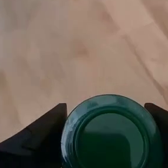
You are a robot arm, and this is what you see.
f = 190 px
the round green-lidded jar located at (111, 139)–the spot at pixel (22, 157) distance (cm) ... 4
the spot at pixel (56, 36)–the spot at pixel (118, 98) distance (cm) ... 16
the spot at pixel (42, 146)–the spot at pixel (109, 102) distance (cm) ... 3
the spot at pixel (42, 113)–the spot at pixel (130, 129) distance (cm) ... 13
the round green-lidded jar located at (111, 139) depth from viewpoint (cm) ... 8
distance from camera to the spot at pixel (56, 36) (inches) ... 9
